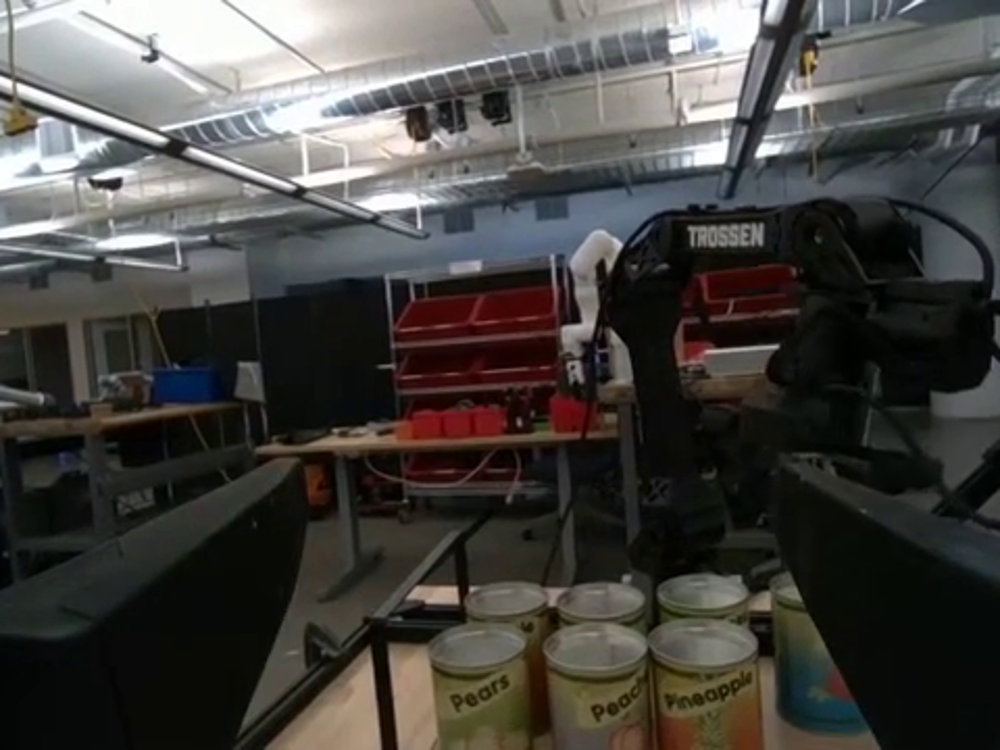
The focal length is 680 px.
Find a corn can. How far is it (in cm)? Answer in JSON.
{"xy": [503, 603], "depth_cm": 50.8}
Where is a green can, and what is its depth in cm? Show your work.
Location: (480, 669)
Edges: (434, 687), (528, 687)
Apparent size = 528 - 434 = 94 px
Real size: about 6.0 cm
Depth = focal length * real size / apparent size = 680 * 6.0 / 94 = 43.4 cm
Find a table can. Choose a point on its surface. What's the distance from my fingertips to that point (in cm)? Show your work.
Where the fingertips would meet: pixel (558, 499), depth: about 11.0 cm
Table can: pixel (703, 648), depth: about 41.8 cm
Ahead = object depth - fingertip depth = 41.8 - 11.0 = 30.8 cm
Right of the fingertips: about 11.9 cm
Down from the fingertips: about 14.7 cm
Straight-line distance = sqrt(ahead^2 + right^2 + down^2) = sqrt(30.8^2 + 11.9^2 + 14.7^2) = 36.1 cm
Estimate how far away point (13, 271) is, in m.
5.210
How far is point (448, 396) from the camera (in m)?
4.330
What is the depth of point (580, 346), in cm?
282.1
